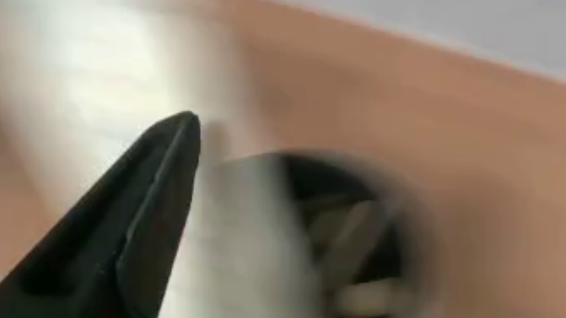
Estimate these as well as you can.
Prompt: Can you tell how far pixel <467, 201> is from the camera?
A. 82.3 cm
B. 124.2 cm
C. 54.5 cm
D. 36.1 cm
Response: C

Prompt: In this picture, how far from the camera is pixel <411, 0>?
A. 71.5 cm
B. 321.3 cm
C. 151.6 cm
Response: A

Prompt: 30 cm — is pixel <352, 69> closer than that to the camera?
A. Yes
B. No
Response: B

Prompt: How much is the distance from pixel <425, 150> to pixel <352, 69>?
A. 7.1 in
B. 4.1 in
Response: A

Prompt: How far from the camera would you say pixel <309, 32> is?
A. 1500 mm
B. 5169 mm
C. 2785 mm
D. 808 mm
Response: D

